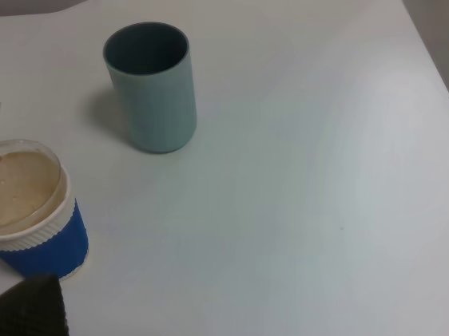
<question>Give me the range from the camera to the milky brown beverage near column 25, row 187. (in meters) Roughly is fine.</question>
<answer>Maybe 0.33 meters.</answer>
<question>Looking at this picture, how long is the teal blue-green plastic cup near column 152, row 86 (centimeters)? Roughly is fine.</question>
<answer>Somewhere around 11 centimeters.</answer>
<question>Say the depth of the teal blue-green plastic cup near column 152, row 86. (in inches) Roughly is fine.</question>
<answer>It's roughly 15 inches from the lens.</answer>
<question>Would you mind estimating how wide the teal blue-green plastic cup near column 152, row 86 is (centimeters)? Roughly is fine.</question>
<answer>Approximately 6 centimeters.</answer>
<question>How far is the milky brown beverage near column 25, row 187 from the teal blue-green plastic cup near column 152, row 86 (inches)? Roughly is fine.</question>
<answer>Close to 5 inches.</answer>
